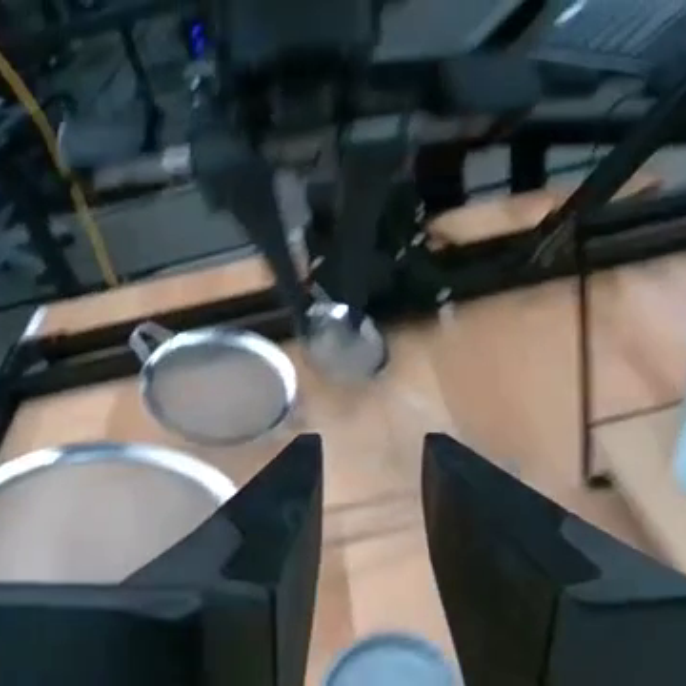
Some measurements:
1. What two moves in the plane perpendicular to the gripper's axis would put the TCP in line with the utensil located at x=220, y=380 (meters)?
The gripper should go 0.085 meters to the left and 0.136 meters down.
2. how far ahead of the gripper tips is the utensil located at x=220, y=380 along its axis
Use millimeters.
Estimated 361 millimeters.
